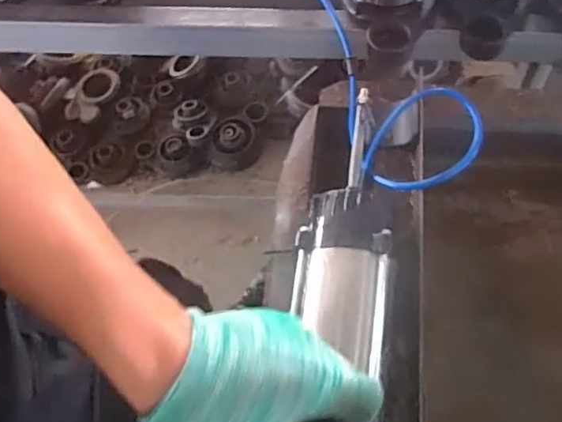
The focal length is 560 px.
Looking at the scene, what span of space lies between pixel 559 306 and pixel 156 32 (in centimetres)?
60.1

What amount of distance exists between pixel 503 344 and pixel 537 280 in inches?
3.58

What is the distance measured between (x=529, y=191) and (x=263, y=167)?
87.7 centimetres

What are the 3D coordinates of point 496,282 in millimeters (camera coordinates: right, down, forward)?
(258, 86, 653)

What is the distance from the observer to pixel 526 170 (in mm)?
700

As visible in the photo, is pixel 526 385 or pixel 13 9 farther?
pixel 13 9

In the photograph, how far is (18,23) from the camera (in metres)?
0.753

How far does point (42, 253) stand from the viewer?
1.011 feet

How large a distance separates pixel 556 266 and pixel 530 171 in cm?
12.8

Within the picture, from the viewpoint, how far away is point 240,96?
1.566 metres

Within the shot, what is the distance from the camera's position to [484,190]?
0.702 m

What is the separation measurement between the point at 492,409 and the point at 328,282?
0.255 m

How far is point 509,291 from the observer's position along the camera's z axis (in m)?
0.645

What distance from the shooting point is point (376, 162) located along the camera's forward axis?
60.3 cm

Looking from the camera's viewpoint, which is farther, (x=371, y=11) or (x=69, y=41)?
(x=69, y=41)

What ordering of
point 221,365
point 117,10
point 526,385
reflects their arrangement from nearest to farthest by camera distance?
1. point 221,365
2. point 526,385
3. point 117,10

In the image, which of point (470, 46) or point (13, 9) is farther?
point (13, 9)

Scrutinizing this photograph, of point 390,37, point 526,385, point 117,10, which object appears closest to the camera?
point 526,385

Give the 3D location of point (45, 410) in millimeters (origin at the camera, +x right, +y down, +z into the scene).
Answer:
(-158, 134, 424)

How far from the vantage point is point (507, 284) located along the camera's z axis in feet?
2.133

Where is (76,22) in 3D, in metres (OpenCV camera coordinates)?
(-0.261, -0.245, 0.749)

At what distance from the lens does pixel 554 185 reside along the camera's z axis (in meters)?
0.690
